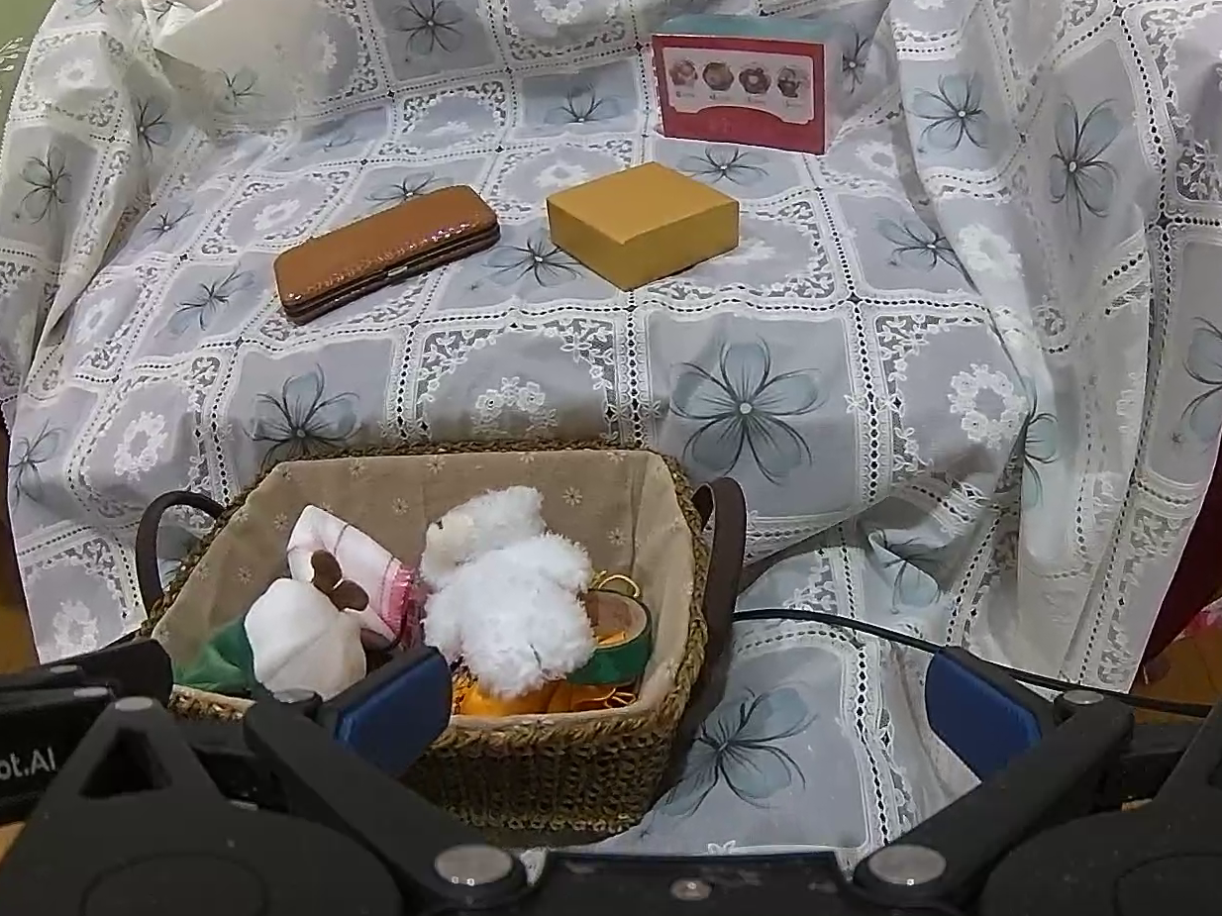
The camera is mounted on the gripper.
How far does the white plush bear at x=503, y=614 lie from the point of view of this shot? 26.6 cm
To grasp the yellow box, what opening width is needed? 10.0 cm
In this image, which is closer: the woven basket or the yellow box? the woven basket
